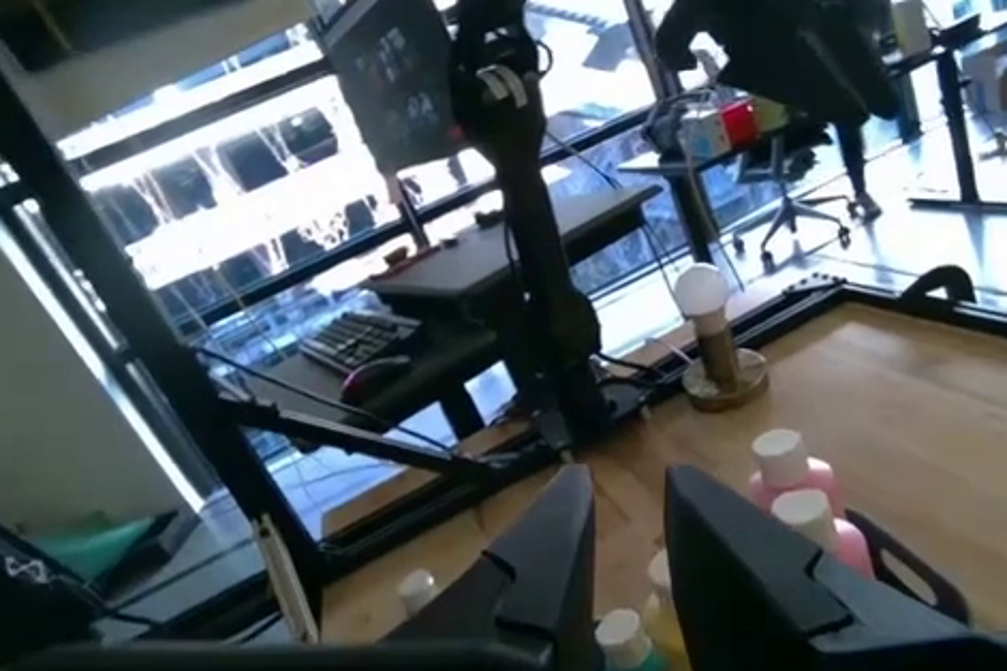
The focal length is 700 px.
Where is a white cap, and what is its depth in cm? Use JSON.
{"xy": [796, 505], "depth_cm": 33.0}
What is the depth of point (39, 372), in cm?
313.1
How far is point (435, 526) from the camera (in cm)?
78.2
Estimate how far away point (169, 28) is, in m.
3.154
